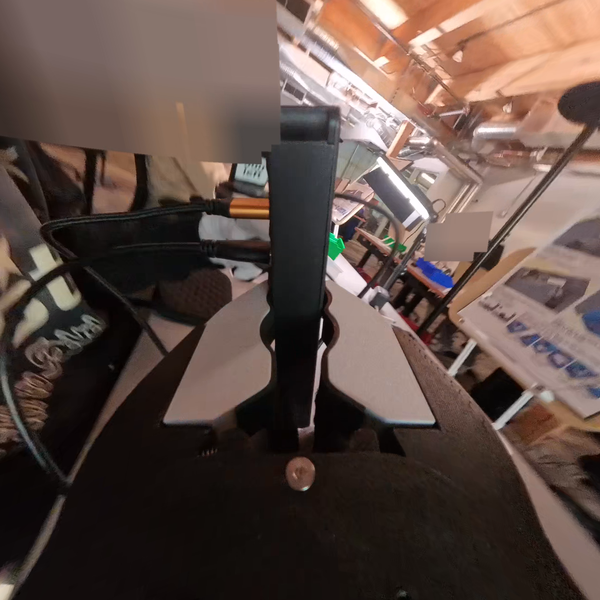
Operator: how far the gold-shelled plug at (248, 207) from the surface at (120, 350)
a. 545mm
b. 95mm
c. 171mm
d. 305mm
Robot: d.
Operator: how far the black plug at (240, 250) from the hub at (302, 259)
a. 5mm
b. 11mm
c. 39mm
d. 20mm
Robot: c.
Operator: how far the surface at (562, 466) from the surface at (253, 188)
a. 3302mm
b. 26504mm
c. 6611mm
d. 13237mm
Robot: a.
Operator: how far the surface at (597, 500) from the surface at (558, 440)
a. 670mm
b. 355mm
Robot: a.
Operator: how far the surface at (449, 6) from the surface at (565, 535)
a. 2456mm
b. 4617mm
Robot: b.
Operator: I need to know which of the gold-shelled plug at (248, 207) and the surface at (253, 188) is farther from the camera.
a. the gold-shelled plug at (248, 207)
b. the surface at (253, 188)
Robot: b.
